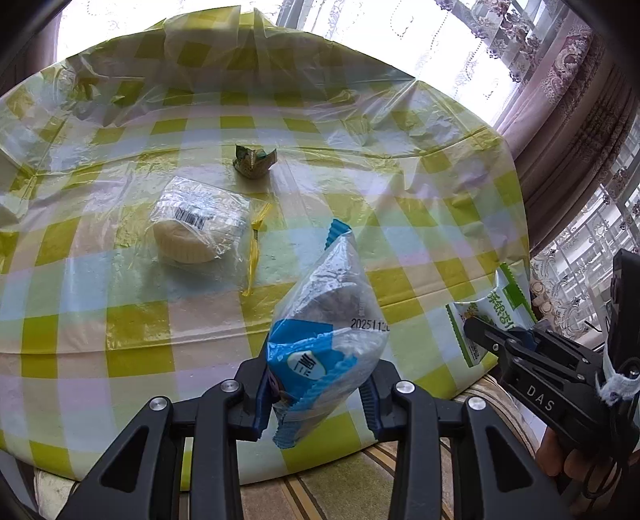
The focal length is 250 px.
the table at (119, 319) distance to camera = 13.9cm
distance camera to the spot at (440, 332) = 22.2cm
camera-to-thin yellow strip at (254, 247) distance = 19.1cm
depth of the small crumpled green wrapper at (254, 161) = 23.1cm
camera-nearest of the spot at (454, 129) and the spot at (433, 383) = the spot at (433, 383)
